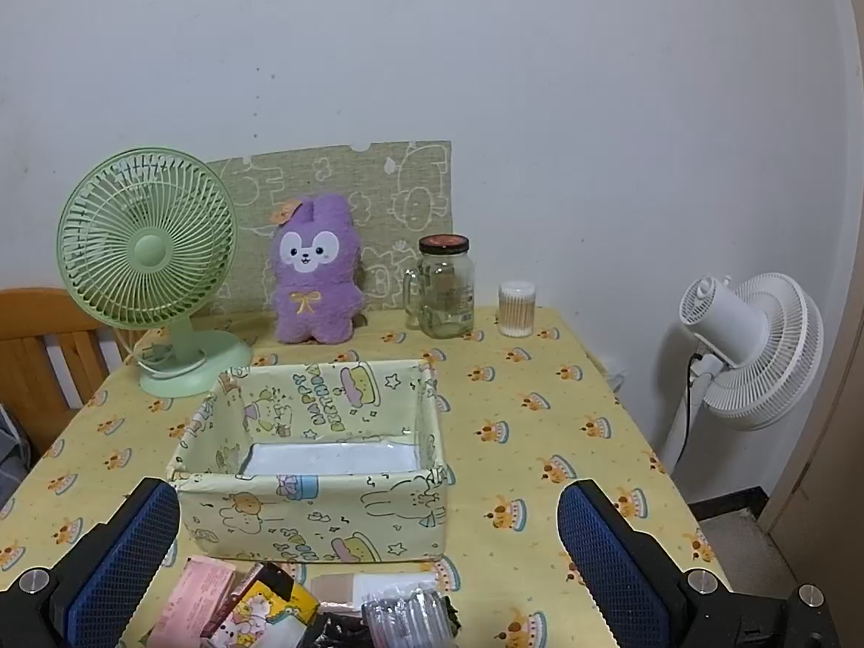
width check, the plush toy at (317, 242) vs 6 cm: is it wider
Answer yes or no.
Yes.

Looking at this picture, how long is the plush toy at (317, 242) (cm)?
22.0 cm.

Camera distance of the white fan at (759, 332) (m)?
0.543 m.

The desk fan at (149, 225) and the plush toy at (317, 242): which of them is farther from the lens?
The plush toy.

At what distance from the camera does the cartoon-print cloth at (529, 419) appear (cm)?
47.4 cm.

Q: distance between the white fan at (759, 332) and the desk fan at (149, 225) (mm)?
894 mm.

